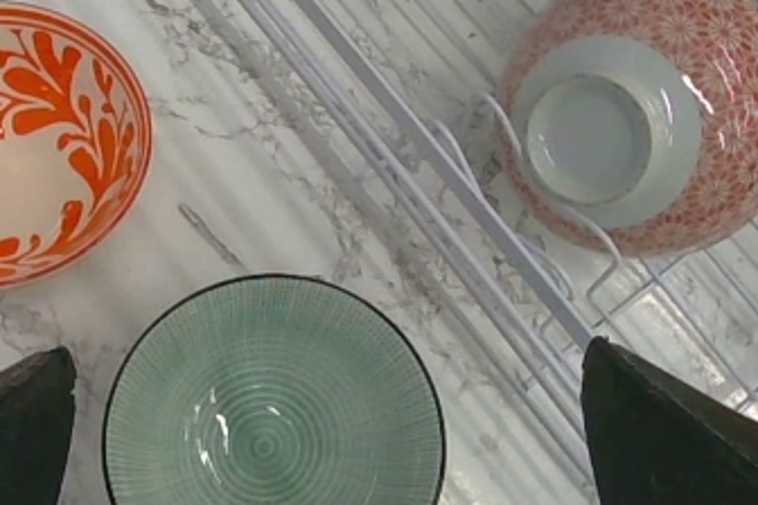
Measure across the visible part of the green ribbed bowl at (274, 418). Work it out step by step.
True size ≈ 11.1 cm
Edge pixels: (104, 447), (443, 447)
Apparent size = 443 − 104 = 339 px
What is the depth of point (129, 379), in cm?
28.9
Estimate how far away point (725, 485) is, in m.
0.094
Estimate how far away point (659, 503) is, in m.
0.114
